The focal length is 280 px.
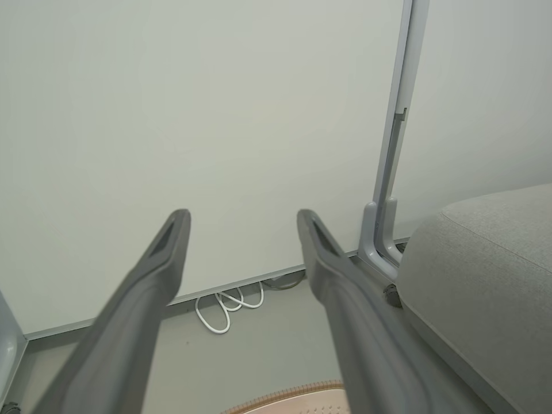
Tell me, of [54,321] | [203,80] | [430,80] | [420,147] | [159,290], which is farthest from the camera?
[420,147]

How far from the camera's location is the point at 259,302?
31.65 inches

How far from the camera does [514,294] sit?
44.2 cm

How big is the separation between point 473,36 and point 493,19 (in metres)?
0.079

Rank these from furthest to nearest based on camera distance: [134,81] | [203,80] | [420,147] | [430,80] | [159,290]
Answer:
1. [420,147]
2. [430,80]
3. [203,80]
4. [134,81]
5. [159,290]

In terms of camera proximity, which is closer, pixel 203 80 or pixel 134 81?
pixel 134 81

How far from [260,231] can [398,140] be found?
1.477 ft

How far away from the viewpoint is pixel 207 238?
667mm

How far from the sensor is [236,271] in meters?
0.744

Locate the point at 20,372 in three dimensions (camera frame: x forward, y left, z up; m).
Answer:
(0.577, 0.578, -0.381)

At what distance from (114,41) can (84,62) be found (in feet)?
0.206

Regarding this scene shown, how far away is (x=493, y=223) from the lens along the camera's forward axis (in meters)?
0.519

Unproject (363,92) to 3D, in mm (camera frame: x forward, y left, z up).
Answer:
(681, -207, 273)

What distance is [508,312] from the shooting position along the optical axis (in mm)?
450

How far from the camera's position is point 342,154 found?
73.0cm

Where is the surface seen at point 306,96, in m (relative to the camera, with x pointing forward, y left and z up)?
(0.626, -0.068, 0.247)

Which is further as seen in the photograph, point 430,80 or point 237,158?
point 430,80

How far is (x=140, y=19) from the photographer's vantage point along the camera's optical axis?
44.3 cm

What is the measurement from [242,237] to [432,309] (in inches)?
17.01

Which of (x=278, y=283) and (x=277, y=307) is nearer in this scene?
(x=277, y=307)

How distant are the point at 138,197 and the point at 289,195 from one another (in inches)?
13.89

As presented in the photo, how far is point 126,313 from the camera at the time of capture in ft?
0.206

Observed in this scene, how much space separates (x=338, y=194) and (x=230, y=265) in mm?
345
